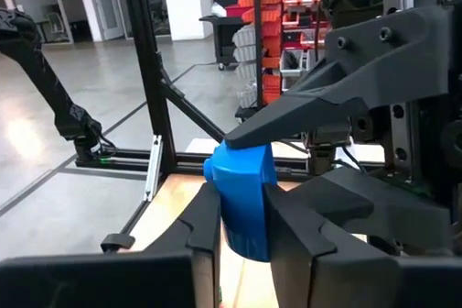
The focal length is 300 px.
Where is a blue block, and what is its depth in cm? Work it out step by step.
Location: (238, 170)
Edge pixels: (237, 253), (241, 149)
Apparent size = sqrt((241 - 237)^2 + (253 - 149)^2) = 104 px
Physical size ≈ 3.5 cm
Depth = focal length * physical size / apparent size = 300 * 3.5 / 104 = 10.1 cm
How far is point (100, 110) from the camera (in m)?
3.491
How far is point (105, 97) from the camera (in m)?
3.873
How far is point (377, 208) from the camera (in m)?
0.118
